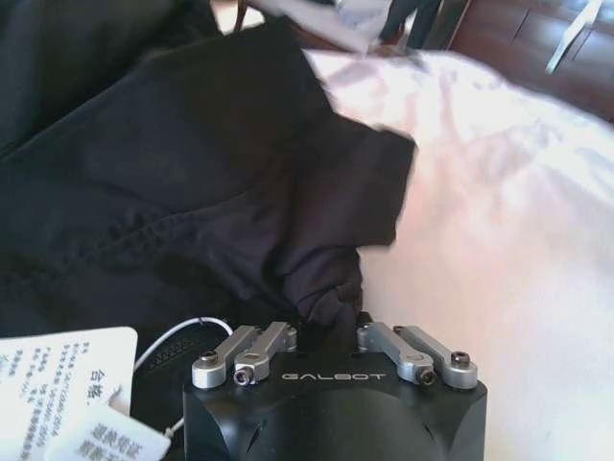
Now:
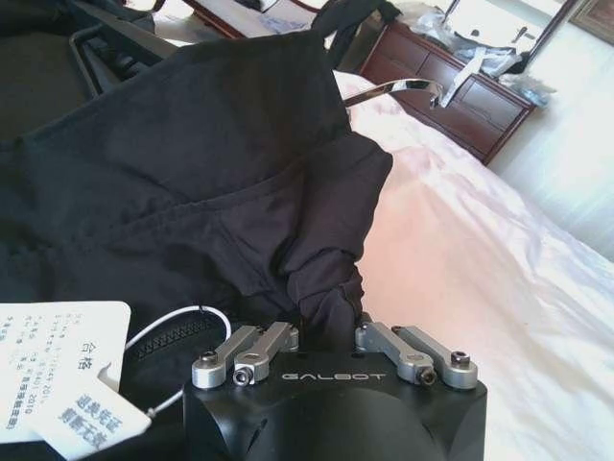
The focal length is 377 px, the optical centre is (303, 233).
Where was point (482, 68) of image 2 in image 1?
[601, 13]
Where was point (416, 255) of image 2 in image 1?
[552, 250]
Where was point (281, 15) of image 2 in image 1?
[358, 6]
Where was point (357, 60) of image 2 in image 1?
[443, 35]
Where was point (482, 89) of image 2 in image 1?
[601, 40]
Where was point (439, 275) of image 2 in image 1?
[586, 271]
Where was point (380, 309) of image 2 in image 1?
[519, 318]
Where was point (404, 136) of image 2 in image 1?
[511, 112]
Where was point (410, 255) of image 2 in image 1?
[544, 251]
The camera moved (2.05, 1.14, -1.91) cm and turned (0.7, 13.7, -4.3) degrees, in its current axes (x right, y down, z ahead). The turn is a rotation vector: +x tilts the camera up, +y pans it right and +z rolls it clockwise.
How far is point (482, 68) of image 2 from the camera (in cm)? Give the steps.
Match in image 1: (601, 13)
Lens distortion: small
Without the rotation = (601, 13) rotated by (-0.7, -13.7, 4.3) degrees = (487, 66)
Shift in x = 487 - 482 = 5 px, too small to triangulate
Estimated depth ≈ 244.0 cm
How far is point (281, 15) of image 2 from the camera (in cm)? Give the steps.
Match in image 1: (358, 6)
Lens distortion: small
Without the rotation = (358, 6) rotated by (-0.7, -13.7, 4.3) degrees = (284, 16)
Shift in x = 284 - 281 = 3 px, too small to triangulate
Estimated depth ≈ 335.5 cm
